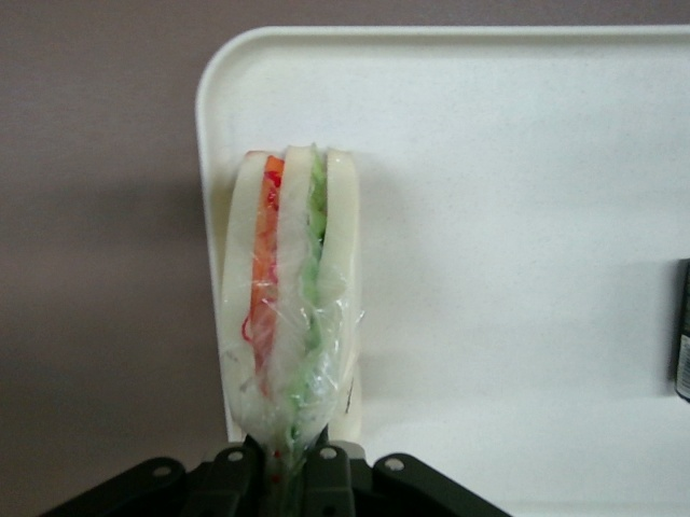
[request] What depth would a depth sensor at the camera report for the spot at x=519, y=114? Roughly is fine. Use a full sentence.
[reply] From the look of it, the spot at x=519, y=114 is 7in from the camera.
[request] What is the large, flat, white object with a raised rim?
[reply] A tray
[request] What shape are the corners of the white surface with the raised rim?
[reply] Rounded
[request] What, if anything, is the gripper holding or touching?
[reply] A wrapped sandwich
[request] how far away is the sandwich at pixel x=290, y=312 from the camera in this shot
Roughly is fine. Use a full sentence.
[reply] From the look of it, the sandwich at pixel x=290, y=312 is 5in from the camera.
